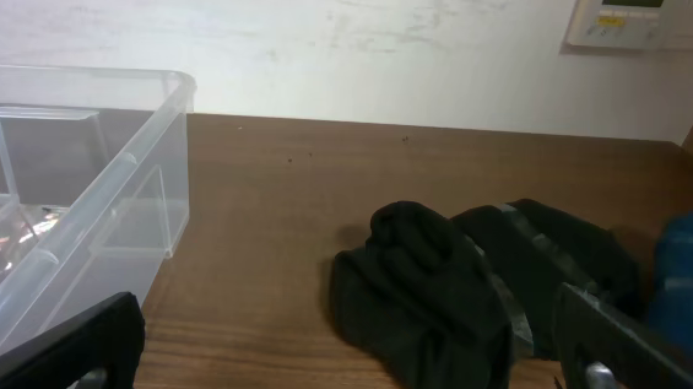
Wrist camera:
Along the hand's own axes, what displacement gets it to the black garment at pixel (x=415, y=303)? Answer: Right 5.4 cm, down 11.9 cm, forward 13.0 cm
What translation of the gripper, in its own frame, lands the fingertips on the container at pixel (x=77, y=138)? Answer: Left 23.2 cm, down 5.3 cm, forward 26.4 cm
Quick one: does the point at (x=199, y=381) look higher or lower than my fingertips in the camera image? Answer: Lower
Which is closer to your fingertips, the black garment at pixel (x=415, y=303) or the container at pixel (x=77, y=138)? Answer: The black garment
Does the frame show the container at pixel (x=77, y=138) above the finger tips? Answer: Yes
